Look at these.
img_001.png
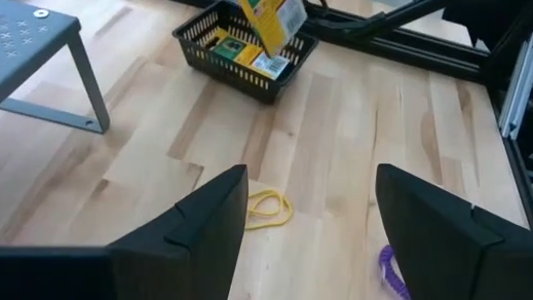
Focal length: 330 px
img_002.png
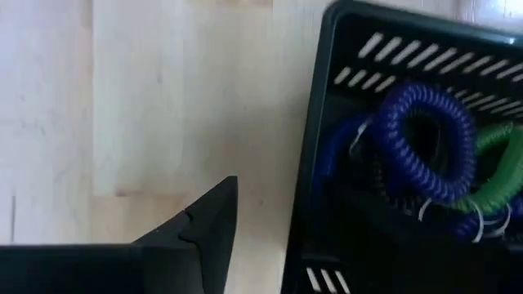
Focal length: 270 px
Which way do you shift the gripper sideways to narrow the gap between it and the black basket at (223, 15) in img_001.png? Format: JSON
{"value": "left"}
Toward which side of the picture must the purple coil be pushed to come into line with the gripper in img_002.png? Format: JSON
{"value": "left"}
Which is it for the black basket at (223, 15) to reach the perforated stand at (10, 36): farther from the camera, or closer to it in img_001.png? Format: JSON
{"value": "closer"}
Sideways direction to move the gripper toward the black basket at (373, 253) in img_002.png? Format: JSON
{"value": "right"}
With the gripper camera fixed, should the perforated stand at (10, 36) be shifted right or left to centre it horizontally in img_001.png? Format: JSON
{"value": "right"}
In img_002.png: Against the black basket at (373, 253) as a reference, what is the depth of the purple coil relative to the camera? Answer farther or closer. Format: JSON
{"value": "farther"}
